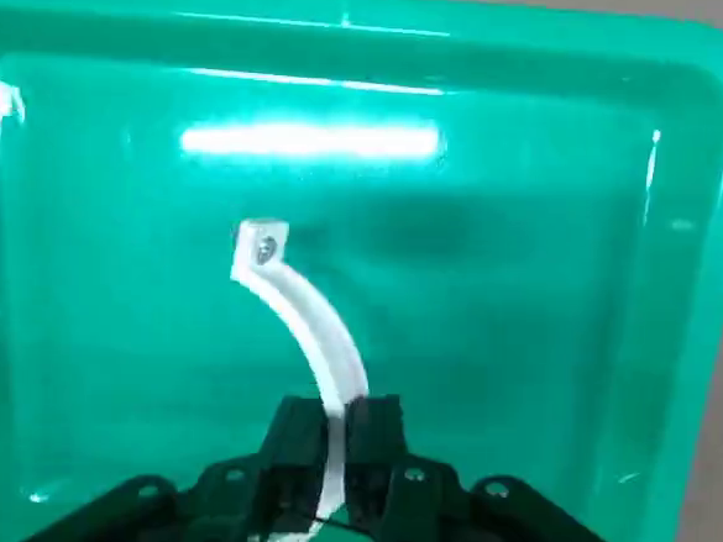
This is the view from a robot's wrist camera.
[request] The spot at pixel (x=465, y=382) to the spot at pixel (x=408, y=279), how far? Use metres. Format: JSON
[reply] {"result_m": 0.057}
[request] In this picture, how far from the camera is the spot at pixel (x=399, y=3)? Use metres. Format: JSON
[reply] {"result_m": 0.173}
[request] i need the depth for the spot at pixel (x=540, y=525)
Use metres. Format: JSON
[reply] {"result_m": 0.088}
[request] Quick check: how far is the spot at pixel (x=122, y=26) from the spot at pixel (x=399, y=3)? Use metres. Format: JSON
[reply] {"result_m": 0.109}
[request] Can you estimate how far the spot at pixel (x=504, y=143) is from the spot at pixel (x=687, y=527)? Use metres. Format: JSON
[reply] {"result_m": 0.211}
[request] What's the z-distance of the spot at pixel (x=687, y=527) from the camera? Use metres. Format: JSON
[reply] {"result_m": 0.233}
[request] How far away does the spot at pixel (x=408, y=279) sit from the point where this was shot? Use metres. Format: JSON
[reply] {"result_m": 0.217}
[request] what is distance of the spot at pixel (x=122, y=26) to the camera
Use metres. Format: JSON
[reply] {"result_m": 0.189}
